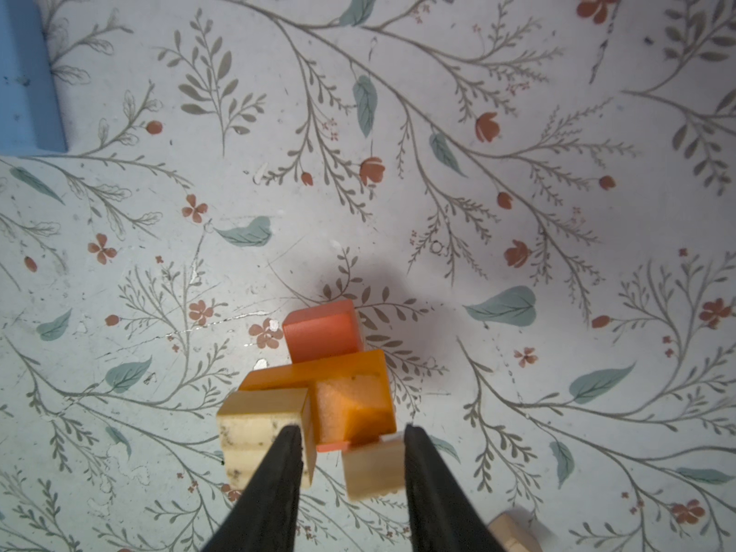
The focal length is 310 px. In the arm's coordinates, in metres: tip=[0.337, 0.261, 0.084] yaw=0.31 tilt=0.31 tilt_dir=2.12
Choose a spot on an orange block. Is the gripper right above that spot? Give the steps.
Orange block: at (320, 330)
Spot straight below the gripper: (354, 404)
Offset right in the image: about -0.014 m
Offset up in the image: about 0.020 m
Image right, in the arm's axes = (cos(yaw), sin(yaw)) = (cos(0.31), sin(0.31)) = (0.952, 0.305)
Image up, in the arm's axes = (-sin(yaw), cos(yaw)) = (-0.305, 0.952)
Move = offset right * image right + offset up * image up = -0.014 * (0.952, 0.305) + 0.020 * (-0.305, 0.952) = (-0.019, 0.015) m
Target = tip + move = (0.337, 0.261) + (-0.019, 0.015) = (0.318, 0.276) m
Distance to move = sqrt((-0.019)^2 + 0.015^2) = 0.024 m
Lined up (within 0.02 m)? 0.024 >= 0.02, so no
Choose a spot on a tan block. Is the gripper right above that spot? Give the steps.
Tan block: at (508, 531)
Spot straight below the gripper: (354, 404)
Offset right in the image: about 0.079 m
Offset up in the image: about -0.091 m
Image right, in the arm's axes = (cos(yaw), sin(yaw)) = (cos(0.31), sin(0.31)) = (0.952, 0.305)
Image up, in the arm's axes = (-sin(yaw), cos(yaw)) = (-0.305, 0.952)
Move = offset right * image right + offset up * image up = 0.079 * (0.952, 0.305) + (-0.091) * (-0.305, 0.952) = (0.103, -0.063) m
Target = tip + move = (0.337, 0.261) + (0.103, -0.063) = (0.440, 0.198) m
Distance to move = sqrt(0.103^2 + (-0.063)^2) = 0.121 m
Lined up (within 0.02 m)? 0.121 >= 0.02, so no
